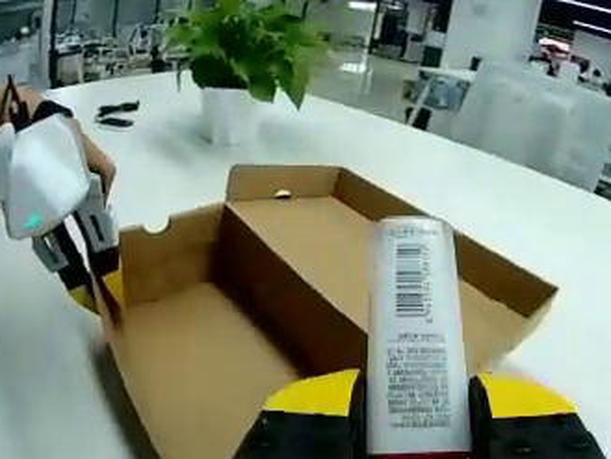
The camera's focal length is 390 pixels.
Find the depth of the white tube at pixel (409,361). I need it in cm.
10.3
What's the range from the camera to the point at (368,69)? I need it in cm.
490.2
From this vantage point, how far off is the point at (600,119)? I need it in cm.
77.4
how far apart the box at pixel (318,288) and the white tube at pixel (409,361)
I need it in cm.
19.4
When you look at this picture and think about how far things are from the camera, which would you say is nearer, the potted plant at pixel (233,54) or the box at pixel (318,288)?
box
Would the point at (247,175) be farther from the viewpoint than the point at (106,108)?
No.
